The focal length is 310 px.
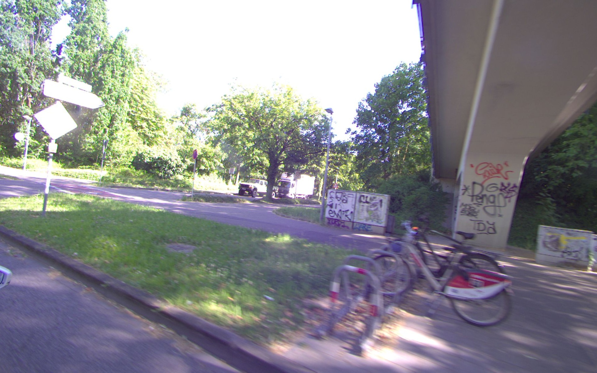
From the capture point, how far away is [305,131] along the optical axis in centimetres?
2738

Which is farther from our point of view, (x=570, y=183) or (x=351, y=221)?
(x=570, y=183)

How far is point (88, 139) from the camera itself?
33424 millimetres

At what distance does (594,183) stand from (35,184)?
29.4 metres

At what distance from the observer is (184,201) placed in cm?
1803

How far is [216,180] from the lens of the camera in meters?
40.1

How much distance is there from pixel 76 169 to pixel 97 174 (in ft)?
7.37

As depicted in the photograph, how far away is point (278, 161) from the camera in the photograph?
25.8 metres

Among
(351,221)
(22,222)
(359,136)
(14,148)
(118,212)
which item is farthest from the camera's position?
(14,148)

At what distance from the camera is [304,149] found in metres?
30.2

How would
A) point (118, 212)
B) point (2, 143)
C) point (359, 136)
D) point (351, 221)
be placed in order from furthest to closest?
1. point (2, 143)
2. point (359, 136)
3. point (351, 221)
4. point (118, 212)

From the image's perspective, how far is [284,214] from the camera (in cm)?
1447

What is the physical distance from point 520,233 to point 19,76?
4353 centimetres

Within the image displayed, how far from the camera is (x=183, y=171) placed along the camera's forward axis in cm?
3573

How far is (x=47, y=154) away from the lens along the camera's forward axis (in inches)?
1212

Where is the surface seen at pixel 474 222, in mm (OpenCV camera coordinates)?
(6100, 918, 10740)

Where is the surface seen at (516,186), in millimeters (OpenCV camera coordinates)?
(6829, -248, 9690)

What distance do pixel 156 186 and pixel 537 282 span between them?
100 ft

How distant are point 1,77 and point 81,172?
1486 centimetres

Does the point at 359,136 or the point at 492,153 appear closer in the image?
the point at 492,153

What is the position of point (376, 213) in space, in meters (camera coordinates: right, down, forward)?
(2.79, 0.64, 11.15)

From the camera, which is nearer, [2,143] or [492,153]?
[492,153]

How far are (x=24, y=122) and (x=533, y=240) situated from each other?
41954 mm
